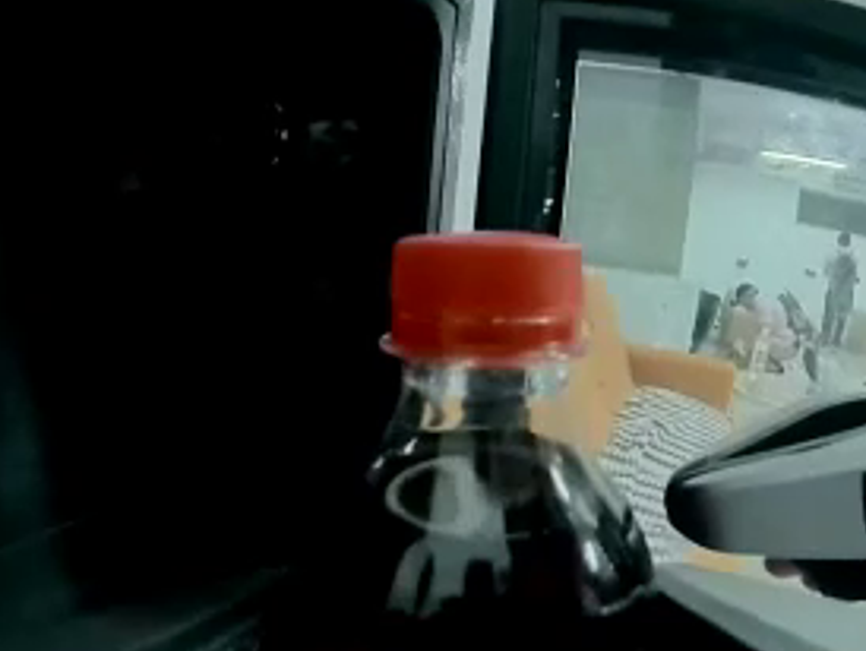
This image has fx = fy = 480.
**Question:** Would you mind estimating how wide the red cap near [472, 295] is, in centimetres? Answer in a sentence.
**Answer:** The breadth of the red cap near [472, 295] is about 2.4 centimeters.

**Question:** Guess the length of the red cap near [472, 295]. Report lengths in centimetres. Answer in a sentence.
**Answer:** Taking its longest dimension, the red cap near [472, 295] measures about 3.8 centimeters.

